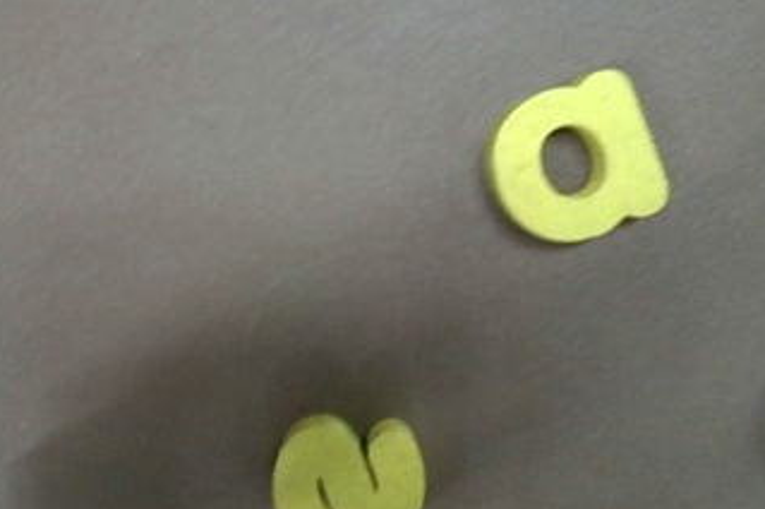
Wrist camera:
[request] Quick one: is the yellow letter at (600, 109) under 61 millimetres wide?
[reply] Yes
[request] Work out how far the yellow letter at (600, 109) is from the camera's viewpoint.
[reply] ~0.147 metres
